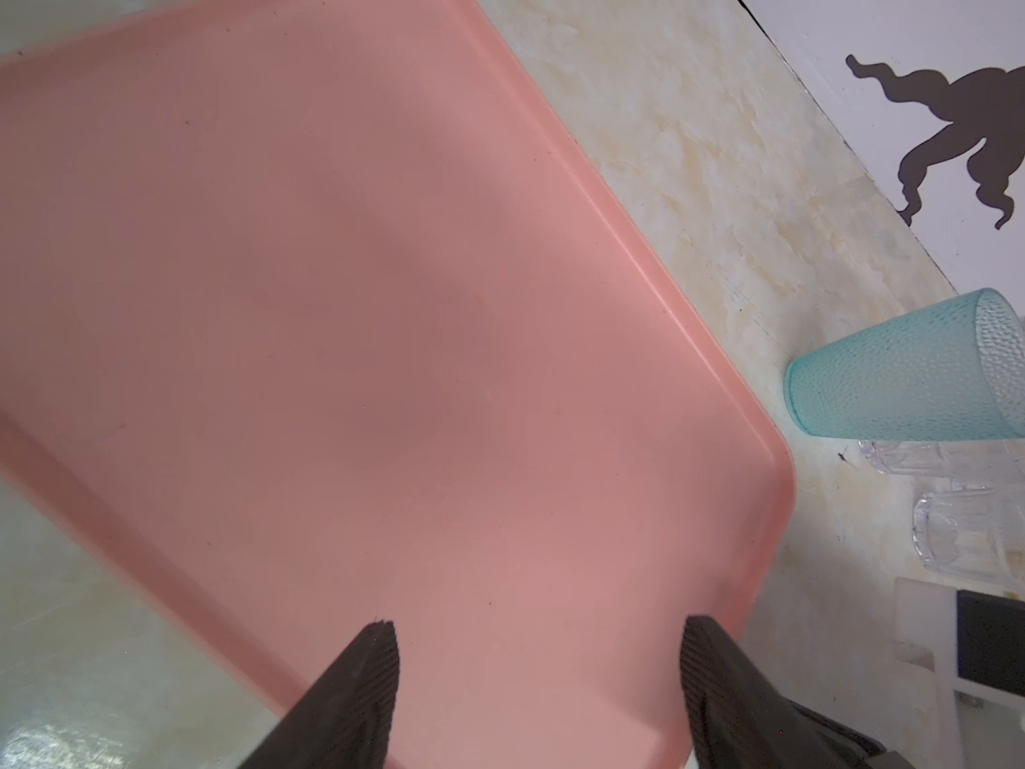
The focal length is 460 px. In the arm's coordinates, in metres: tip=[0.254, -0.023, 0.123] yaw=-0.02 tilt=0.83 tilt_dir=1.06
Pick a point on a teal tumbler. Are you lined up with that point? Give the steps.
Teal tumbler: at (933, 378)
Where the gripper would land if it went straight down: (408, 580)
Offset right in the image ~ 0.263 m
Offset up in the image ~ 0.091 m
Image right, in the arm's axes = (cos(yaw), sin(yaw)) = (cos(-0.02), sin(-0.02)) = (1.000, -0.020)
Image up, in the arm's axes = (-sin(yaw), cos(yaw)) = (0.020, 1.000)
Move = offset right * image right + offset up * image up = 0.263 * (1.000, -0.020) + 0.091 * (0.020, 1.000) = (0.265, 0.086) m
Target = tip + move = (0.254, -0.023) + (0.265, 0.086) = (0.519, 0.063) m
Distance to move = sqrt(0.265**2 + 0.086**2) = 0.279 m
Lined up (within 0.02 m)? 0.279 >= 0.02, so no
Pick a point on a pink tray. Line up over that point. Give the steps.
Pink tray: at (277, 293)
Where the gripper would land if it went straight down: (408, 580)
Offset right in the image ~ -0.061 m
Offset up in the image ~ 0.108 m
Image right, in the arm's axes = (cos(yaw), sin(yaw)) = (cos(-0.02), sin(-0.02)) = (1.000, -0.020)
Image up, in the arm's axes = (-sin(yaw), cos(yaw)) = (0.020, 1.000)
Move = offset right * image right + offset up * image up = -0.061 * (1.000, -0.020) + 0.108 * (0.020, 1.000) = (-0.059, 0.109) m
Target = tip + move = (0.254, -0.023) + (-0.059, 0.109) = (0.195, 0.086) m
Distance to move = sqrt((-0.059)**2 + 0.109**2) = 0.124 m
Lined up before the move (within 0.02 m)? 0.124 >= 0.02, so no
